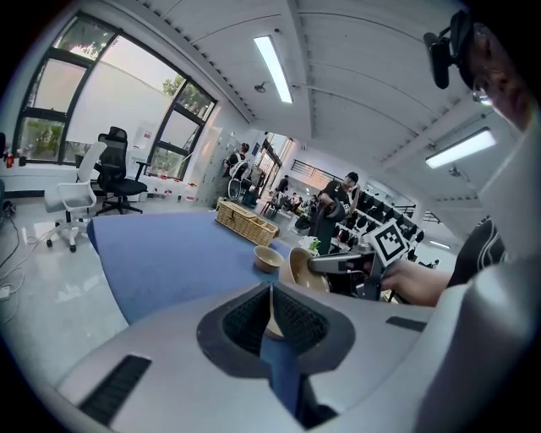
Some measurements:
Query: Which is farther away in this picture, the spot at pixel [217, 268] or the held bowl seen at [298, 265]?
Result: I think the spot at pixel [217, 268].
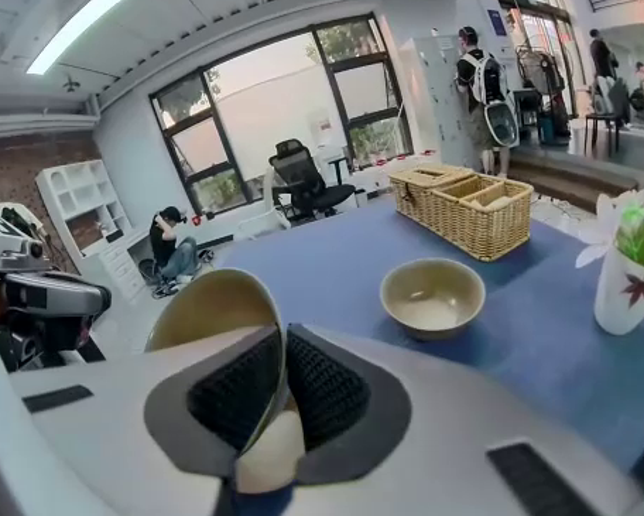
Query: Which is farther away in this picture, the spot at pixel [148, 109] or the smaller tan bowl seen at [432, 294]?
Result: I think the spot at pixel [148, 109].
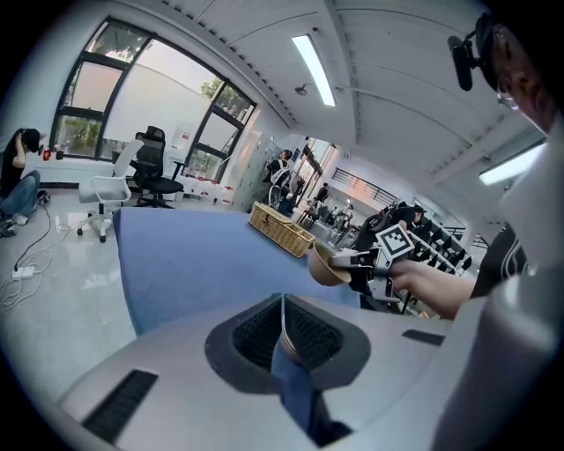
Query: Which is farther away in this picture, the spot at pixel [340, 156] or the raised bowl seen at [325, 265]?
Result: I think the spot at pixel [340, 156].
